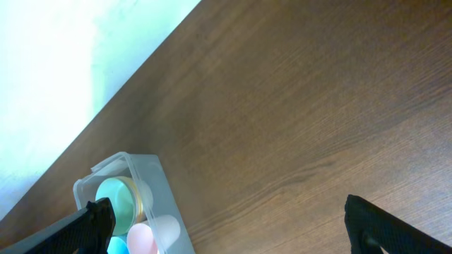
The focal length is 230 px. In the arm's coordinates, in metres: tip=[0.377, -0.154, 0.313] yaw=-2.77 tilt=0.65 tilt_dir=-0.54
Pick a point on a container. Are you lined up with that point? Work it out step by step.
Container: pixel (138, 166)
Spot straight below the gripper: (306, 160)
Error right in the image ≈ -0.305 m
Error up in the image ≈ -0.021 m
Image right, in the arm's axes = (cos(yaw), sin(yaw)) = (cos(-2.77), sin(-2.77)) = (-0.932, -0.363)
Image up, in the arm's axes = (-sin(yaw), cos(yaw)) = (0.363, -0.932)
Move = error right · image right + error up · image up = -0.305 · (-0.932, -0.363) + (-0.021) · (0.363, -0.932) = (0.277, 0.130) m
Goal = tip + move = (0.377, -0.154) + (0.277, 0.130) = (0.654, -0.024) m
Distance to move = √(0.277² + 0.130²) = 0.306 m
Lined up (within 0.02 m)? 0.306 ≥ 0.02, so no
